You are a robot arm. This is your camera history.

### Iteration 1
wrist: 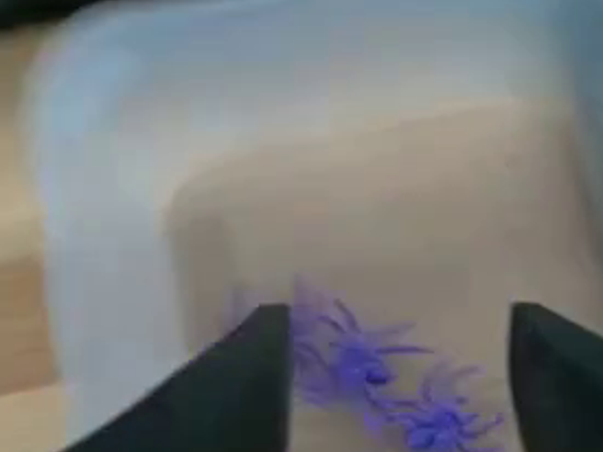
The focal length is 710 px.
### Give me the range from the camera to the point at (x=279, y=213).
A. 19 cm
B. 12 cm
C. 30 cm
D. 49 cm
A


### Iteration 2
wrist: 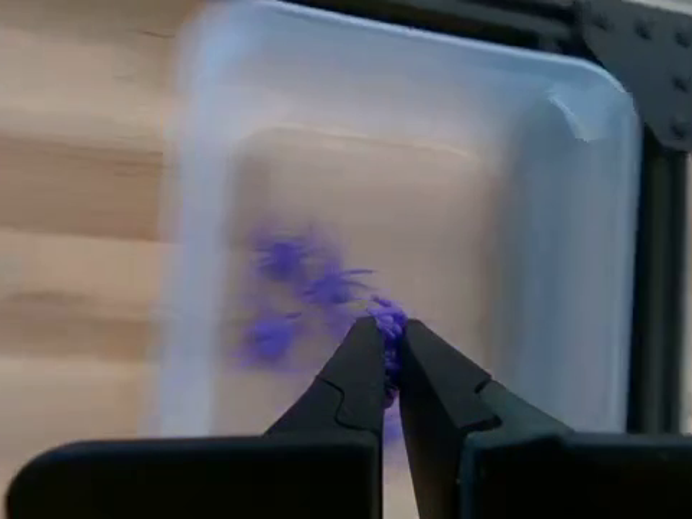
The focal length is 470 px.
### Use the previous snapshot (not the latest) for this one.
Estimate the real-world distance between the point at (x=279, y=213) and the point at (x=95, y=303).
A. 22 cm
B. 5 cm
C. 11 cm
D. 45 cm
B


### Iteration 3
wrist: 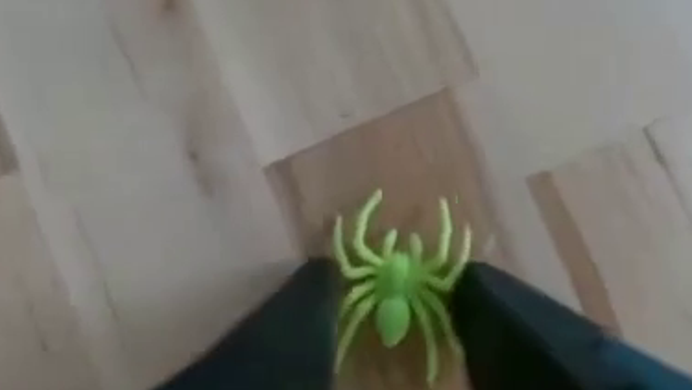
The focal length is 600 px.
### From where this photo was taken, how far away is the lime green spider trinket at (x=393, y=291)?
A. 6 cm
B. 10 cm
B


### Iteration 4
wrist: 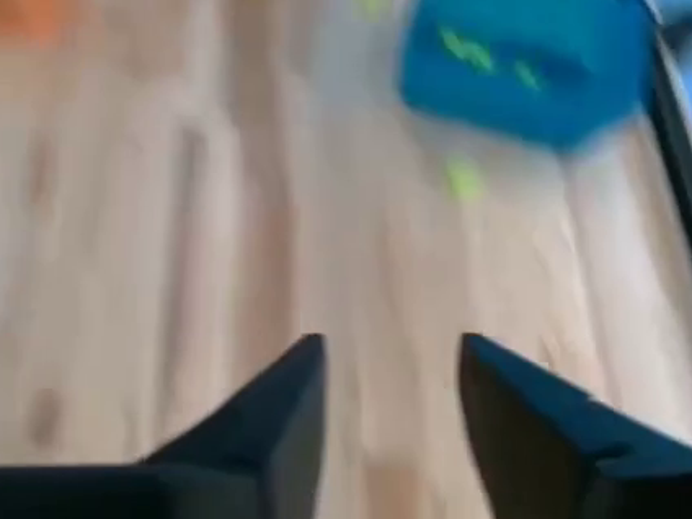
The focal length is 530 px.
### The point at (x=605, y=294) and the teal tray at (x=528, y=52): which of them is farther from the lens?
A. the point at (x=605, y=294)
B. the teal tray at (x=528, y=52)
B

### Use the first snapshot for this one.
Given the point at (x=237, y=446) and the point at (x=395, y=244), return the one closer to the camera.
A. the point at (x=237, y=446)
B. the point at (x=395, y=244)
A

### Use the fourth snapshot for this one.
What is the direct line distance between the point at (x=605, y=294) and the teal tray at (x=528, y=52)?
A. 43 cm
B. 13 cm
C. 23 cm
C


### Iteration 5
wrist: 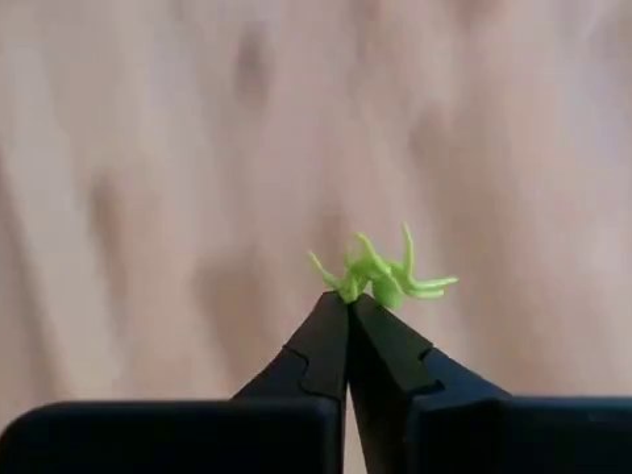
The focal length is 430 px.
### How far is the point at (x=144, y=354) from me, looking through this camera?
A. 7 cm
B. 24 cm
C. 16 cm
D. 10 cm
B

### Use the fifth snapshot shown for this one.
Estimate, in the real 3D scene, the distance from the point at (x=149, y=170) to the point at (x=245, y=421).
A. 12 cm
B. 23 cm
B

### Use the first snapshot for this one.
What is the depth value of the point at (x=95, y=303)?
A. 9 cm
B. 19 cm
B

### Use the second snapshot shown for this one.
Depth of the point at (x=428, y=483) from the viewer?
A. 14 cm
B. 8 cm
B

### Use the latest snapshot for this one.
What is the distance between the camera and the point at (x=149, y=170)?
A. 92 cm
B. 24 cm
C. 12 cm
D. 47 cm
B

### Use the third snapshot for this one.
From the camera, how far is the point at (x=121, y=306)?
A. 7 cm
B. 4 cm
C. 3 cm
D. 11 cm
D

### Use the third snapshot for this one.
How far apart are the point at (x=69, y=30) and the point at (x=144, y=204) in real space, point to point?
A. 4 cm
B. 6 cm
A

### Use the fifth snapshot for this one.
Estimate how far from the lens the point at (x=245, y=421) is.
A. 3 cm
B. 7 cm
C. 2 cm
A

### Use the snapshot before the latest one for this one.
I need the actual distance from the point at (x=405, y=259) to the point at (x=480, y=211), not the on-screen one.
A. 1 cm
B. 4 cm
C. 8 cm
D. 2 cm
C

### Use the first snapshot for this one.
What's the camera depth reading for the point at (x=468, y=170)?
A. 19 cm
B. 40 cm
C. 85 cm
A

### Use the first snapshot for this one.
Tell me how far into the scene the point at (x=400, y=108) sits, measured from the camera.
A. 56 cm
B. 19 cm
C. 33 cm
B

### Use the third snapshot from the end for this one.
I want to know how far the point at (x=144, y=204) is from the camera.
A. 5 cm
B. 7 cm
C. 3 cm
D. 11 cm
D

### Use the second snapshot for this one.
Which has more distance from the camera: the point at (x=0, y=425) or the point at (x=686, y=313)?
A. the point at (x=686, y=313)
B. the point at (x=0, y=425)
A

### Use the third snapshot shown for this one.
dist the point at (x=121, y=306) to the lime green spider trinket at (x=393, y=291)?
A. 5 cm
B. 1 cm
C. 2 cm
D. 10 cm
A

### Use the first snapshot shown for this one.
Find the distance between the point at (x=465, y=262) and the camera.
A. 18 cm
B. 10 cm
A

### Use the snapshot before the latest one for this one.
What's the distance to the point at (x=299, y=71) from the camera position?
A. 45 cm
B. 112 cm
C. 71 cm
A

